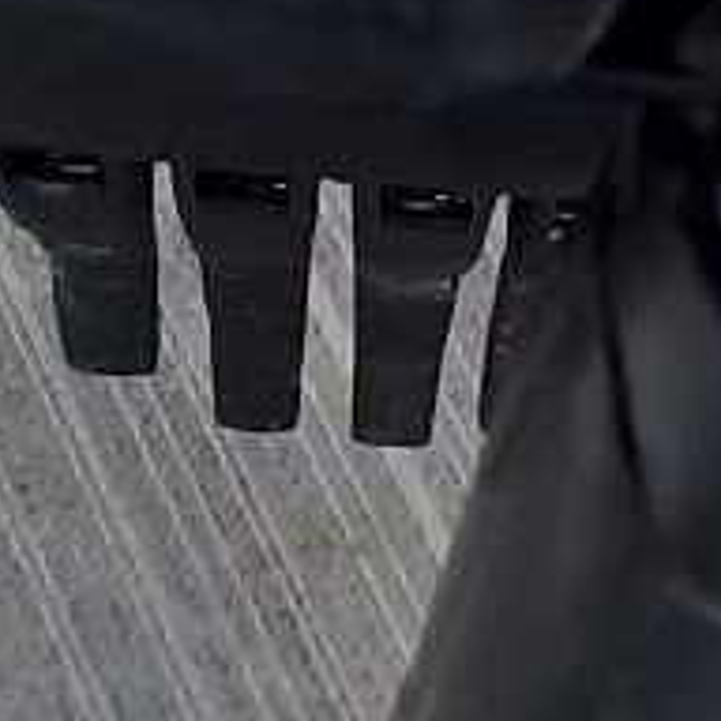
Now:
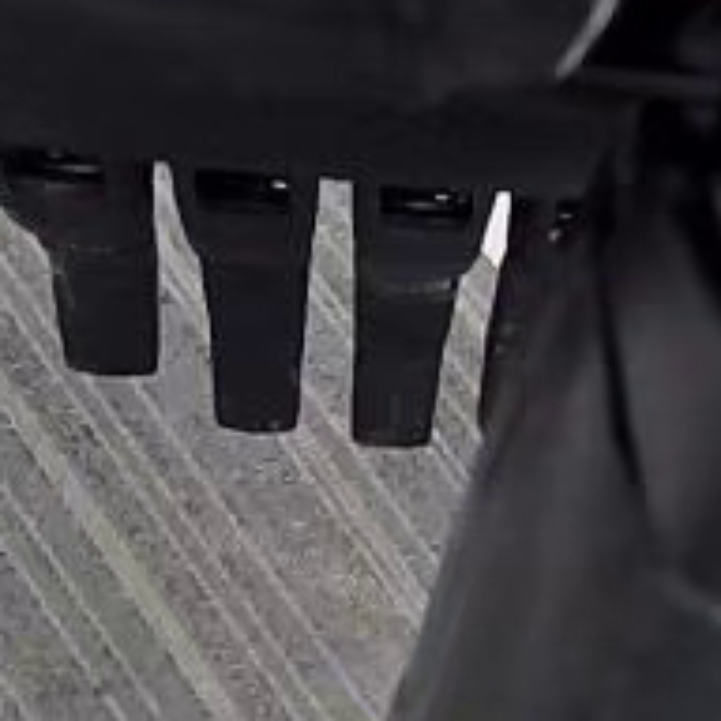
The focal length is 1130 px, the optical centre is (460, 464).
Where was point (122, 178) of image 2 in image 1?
on the gripper
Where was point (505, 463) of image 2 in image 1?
on the gripper
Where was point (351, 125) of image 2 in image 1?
on the gripper
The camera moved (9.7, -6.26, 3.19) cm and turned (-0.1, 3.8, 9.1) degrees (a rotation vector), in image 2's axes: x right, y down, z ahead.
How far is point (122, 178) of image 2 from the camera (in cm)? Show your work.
Same point in image 1: it moves with the camera, so can't triangulate
Depth by eye ≈ 11.3 cm
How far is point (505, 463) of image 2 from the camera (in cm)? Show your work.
Same point in image 1: it moves with the camera, so can't triangulate
Depth by eye ≈ 6.0 cm
